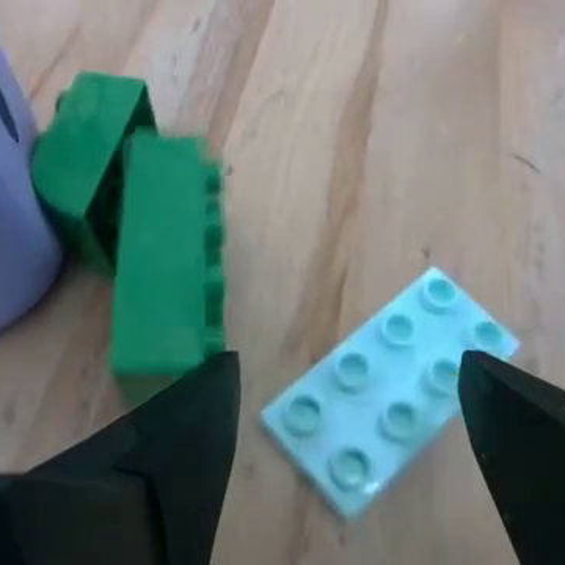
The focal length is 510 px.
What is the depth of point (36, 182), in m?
0.123
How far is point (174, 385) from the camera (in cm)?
8.6
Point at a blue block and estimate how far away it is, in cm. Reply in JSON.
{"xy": [352, 421], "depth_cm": 12.6}
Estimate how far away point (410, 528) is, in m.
0.120
